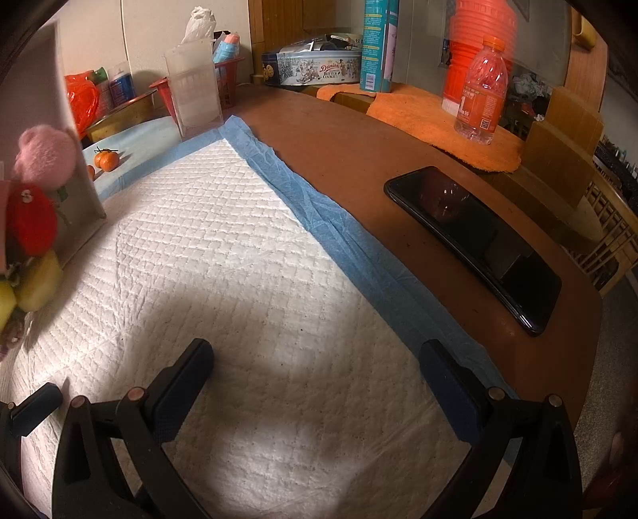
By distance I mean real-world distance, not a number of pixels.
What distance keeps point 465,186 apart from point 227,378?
248 mm

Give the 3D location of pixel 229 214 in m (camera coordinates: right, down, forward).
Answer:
(-0.066, -0.041, 0.172)

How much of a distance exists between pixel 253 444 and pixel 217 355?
0.156ft

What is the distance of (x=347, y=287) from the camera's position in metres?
0.133

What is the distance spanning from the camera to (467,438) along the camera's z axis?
5.5 centimetres

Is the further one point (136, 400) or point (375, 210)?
point (375, 210)

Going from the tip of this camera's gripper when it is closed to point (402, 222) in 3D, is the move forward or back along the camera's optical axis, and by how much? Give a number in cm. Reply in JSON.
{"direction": "forward", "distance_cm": 3.6}

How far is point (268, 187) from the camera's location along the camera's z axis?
0.187 meters

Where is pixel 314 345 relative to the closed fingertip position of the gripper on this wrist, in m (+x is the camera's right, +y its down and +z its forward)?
(-0.002, 0.000, -0.014)

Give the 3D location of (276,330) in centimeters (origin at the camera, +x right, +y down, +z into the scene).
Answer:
(-2.0, 3.0, 11.9)

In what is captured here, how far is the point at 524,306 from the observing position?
114 millimetres

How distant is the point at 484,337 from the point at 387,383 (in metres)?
0.066

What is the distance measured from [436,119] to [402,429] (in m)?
0.398

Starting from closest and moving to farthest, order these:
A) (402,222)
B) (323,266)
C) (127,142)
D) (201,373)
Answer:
1. (201,373)
2. (323,266)
3. (402,222)
4. (127,142)

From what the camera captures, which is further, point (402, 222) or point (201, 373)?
point (402, 222)

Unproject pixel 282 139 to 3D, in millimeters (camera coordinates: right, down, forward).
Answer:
(-39, -146, 248)

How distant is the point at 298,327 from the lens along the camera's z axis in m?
0.120

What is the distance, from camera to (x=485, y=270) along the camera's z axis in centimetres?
13.0

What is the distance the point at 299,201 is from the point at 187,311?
4.22 inches

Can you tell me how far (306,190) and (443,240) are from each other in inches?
4.16

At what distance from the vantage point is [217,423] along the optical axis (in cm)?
9.0

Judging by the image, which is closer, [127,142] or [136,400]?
[136,400]

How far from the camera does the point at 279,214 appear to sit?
16.8 centimetres

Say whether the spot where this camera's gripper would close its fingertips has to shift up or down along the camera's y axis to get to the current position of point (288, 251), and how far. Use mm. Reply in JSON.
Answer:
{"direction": "up", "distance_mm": 47}

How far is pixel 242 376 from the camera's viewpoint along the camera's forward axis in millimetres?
105

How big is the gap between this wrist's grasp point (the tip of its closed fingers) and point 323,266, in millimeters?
40

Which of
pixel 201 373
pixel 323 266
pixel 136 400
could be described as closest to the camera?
pixel 136 400
